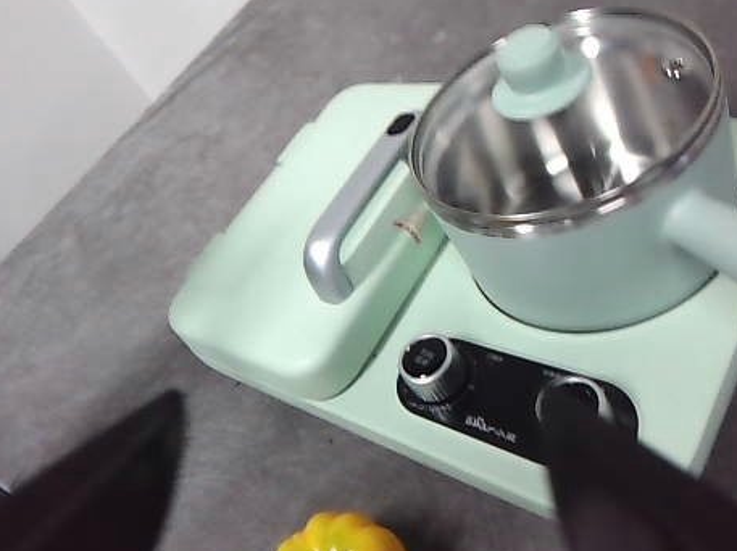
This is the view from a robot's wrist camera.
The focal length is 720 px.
**In three-dimensional space, how far apart are the spot at (x=613, y=87) and the spot at (x=274, y=430) (millimetres)?**
317 mm

**Estimate the distance between the camera and the spot at (x=613, y=87). [millimetres]**
368 mm

**The spot at (x=660, y=169) and the spot at (x=283, y=102): which is further from the camera?**
The spot at (x=283, y=102)

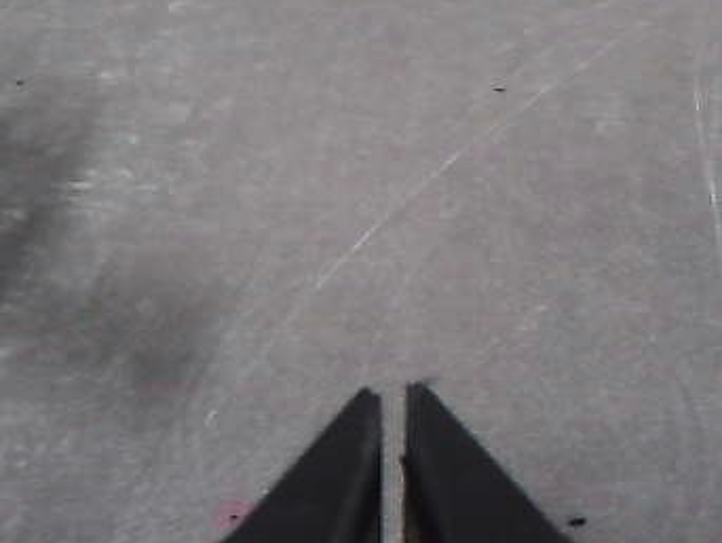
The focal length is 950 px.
**In three-dimensional space, how far apart are the spot at (x=368, y=499) and the spot at (x=579, y=527) (millimetres)?**
169 mm

**Estimate the distance between the camera and the spot at (x=91, y=438). [millimetres]**
276 mm

**The spot at (x=579, y=527) and the spot at (x=64, y=248): which is further from the camera?**
The spot at (x=64, y=248)

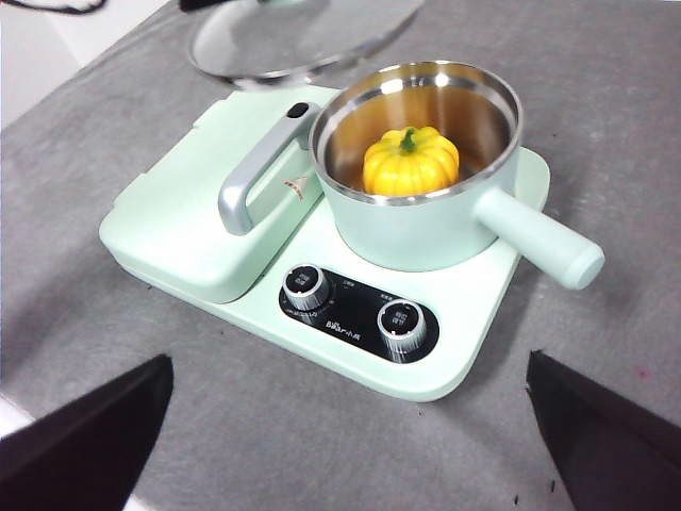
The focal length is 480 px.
**In three-dimensional space, how far apart are the spot at (x=505, y=302) and the spot at (x=139, y=385) (millimetres)?**
349 mm

**Estimate the distance between the camera and the spot at (x=36, y=249). [millimetres]**
577 mm

**The spot at (x=1, y=205) and the spot at (x=603, y=168): which is further from the camera?**
The spot at (x=1, y=205)

